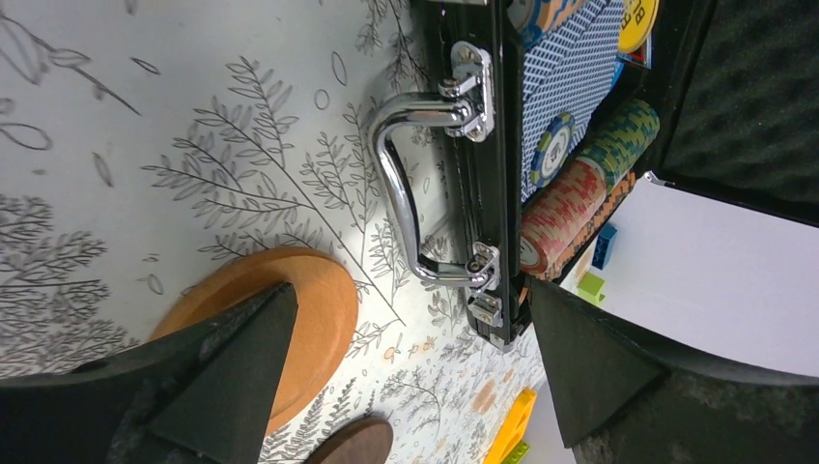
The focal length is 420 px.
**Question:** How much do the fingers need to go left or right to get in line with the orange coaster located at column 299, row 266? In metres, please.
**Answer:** left 0.040

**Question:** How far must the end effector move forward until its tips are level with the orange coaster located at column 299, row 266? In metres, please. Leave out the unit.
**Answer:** 0.007

